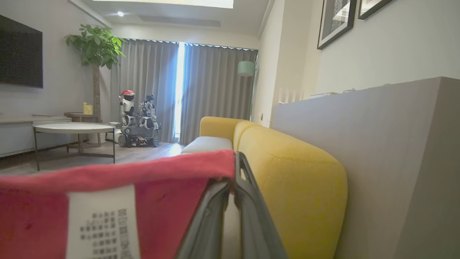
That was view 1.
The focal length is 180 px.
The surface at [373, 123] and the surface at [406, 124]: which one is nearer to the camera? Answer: the surface at [406, 124]
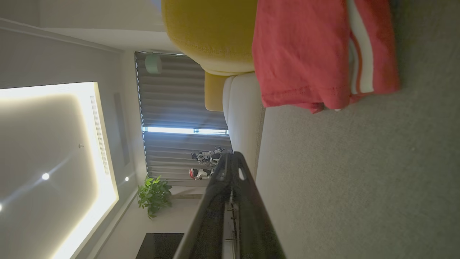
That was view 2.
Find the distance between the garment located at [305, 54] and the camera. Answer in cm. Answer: 15.2cm
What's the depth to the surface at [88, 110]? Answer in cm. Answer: 275.1cm
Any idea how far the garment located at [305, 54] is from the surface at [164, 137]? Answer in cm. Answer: 419.5cm
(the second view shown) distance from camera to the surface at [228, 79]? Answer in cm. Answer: 231.8cm
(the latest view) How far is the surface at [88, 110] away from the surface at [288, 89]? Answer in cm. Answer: 347.5cm
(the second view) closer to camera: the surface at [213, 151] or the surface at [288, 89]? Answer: the surface at [288, 89]
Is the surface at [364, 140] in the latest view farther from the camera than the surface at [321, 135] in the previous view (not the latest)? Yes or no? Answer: no
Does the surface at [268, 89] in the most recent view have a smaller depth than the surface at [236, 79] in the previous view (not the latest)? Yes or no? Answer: yes
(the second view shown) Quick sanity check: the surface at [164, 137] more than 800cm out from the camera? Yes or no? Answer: no
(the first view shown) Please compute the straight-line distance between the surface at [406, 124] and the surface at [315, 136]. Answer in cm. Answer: 45.0cm
